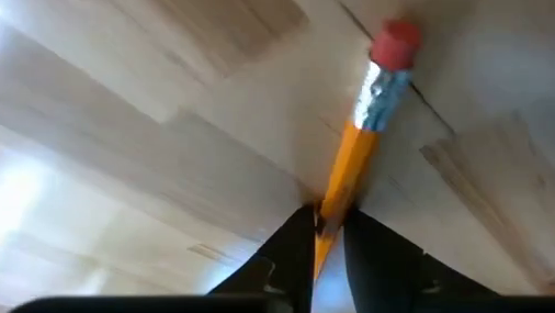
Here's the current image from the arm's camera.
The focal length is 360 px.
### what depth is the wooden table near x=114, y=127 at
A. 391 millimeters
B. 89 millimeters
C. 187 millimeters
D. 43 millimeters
B

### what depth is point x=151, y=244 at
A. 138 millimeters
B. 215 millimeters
A

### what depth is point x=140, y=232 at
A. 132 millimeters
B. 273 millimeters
A

